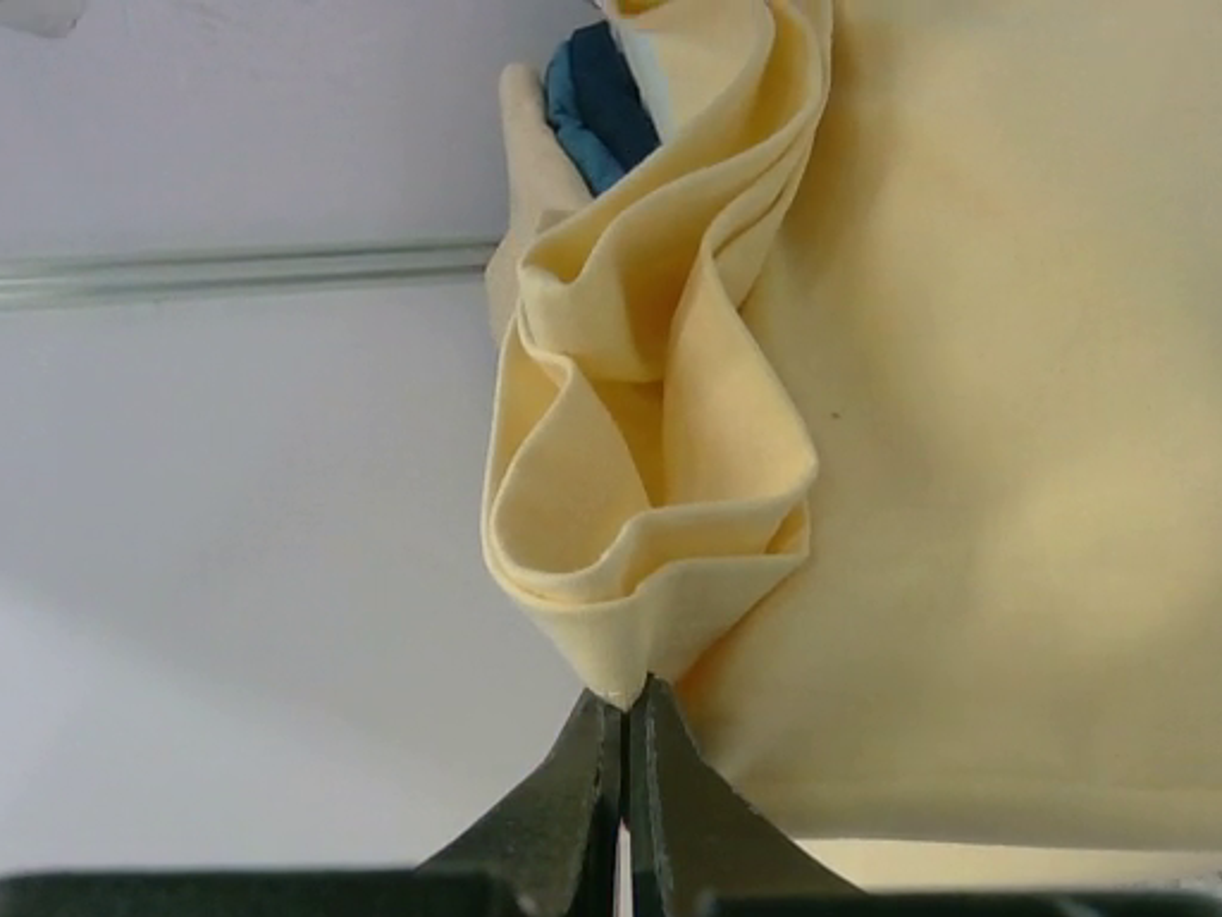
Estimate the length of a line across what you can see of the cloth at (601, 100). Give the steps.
Actual size ≈ 4.0 cm
Endpoints: (579, 111), (635, 85)
Size in pixels = √((635 − 579)² + (111 − 85)²) = 62 px
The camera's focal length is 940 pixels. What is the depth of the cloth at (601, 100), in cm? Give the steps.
Distance from the camera = focal length × actual size / size in pixels = 940 × 4.0 / 62 = 60.6 cm
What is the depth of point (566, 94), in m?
0.609
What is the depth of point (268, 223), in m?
0.776
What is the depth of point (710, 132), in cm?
17.6
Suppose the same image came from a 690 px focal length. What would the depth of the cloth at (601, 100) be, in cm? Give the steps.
Distance from the camera = focal length × actual size / size in pixels = 690 × 4.0 / 62 = 44.5 cm
